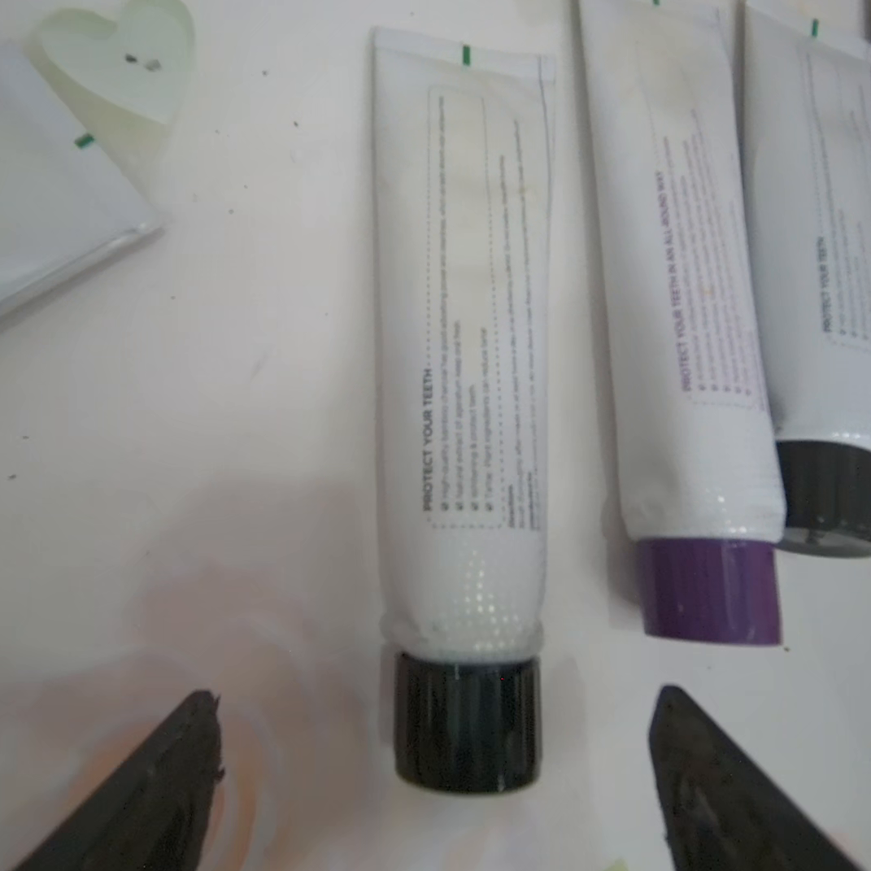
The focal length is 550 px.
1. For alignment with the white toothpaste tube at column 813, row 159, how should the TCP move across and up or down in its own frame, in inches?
right 3.9, then up 3.1
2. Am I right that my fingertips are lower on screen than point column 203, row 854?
no
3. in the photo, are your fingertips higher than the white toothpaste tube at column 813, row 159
no
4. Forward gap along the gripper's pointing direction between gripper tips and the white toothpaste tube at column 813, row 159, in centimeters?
10.0
